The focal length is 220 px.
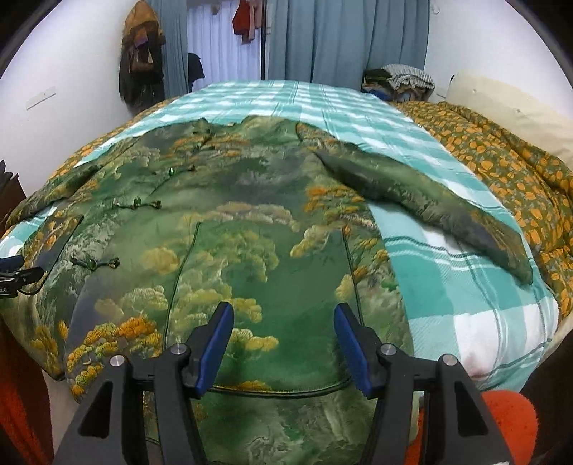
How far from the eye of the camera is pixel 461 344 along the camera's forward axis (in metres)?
0.149

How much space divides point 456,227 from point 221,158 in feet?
1.179

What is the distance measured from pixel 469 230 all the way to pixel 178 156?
1.559 ft

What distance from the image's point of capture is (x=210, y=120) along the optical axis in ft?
1.870

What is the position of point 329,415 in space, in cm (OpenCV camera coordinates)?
(2.6, 9.9, 10.1)

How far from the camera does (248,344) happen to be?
0.430ft

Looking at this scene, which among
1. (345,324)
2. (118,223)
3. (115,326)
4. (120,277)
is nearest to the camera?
(345,324)

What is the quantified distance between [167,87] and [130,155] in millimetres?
2657

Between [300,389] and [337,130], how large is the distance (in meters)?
0.621

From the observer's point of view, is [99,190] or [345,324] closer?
[345,324]

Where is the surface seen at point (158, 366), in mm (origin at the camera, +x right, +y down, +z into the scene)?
(-45, 43, 62)

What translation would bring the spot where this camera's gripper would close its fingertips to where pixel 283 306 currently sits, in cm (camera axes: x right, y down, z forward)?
(-0.2, 0.5, 2.0)

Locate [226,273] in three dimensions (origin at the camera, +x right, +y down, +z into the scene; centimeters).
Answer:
(-4.4, 2.0, 16.3)

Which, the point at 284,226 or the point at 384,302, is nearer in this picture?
the point at 384,302

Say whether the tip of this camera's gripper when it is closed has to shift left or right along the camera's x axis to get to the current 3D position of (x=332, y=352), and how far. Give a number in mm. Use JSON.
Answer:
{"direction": "right", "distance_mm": 29}

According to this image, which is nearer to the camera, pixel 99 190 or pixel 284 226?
pixel 284 226

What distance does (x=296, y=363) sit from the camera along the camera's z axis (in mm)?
124

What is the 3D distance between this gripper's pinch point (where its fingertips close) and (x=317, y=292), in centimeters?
3.6

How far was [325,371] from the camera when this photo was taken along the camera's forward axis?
0.120 m

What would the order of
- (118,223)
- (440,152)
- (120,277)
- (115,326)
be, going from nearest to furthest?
1. (115,326)
2. (120,277)
3. (118,223)
4. (440,152)

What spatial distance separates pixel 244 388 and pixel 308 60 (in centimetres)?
269.1

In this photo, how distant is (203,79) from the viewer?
8.236 ft

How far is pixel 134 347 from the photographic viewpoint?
117mm

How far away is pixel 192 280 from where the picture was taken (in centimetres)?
15.6

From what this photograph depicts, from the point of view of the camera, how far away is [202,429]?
0.299 ft

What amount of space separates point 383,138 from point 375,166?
364 mm

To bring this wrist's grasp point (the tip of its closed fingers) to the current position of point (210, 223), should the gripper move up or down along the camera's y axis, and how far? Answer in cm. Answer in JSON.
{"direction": "up", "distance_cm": 5.8}
